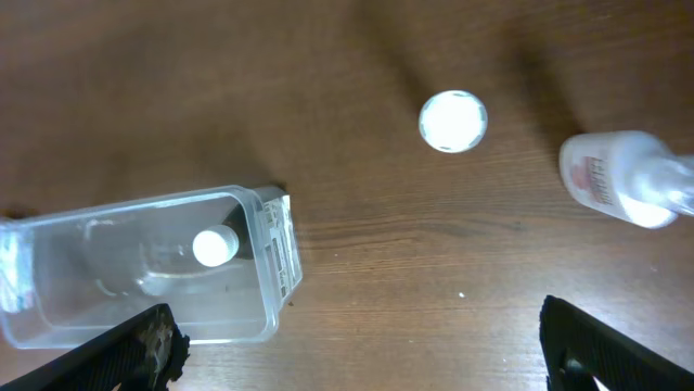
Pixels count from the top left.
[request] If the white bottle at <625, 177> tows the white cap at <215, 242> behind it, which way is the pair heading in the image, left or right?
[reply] right
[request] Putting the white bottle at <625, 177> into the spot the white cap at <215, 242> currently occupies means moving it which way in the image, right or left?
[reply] left
